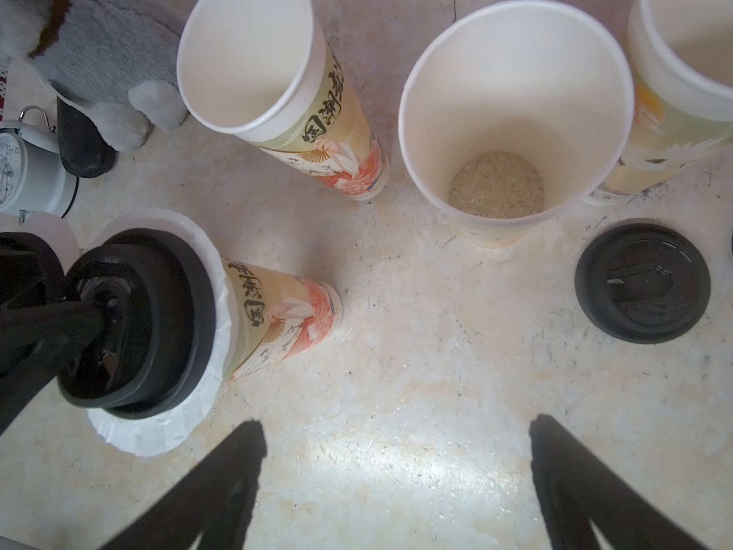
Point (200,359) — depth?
~15.5 centimeters

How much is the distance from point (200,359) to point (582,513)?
~15.6 centimeters

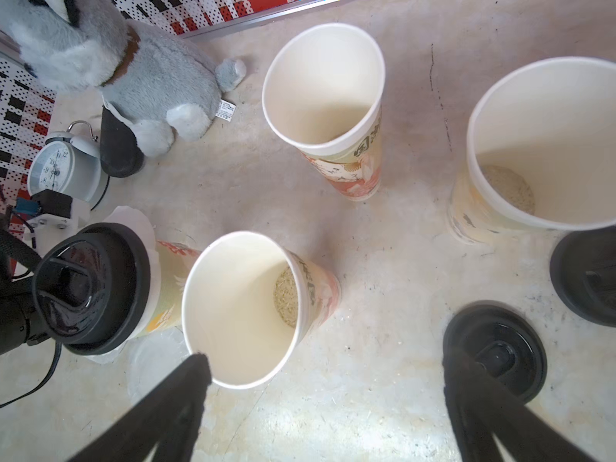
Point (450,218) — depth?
~27.3 centimeters

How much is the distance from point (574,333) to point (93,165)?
~70.0 centimeters

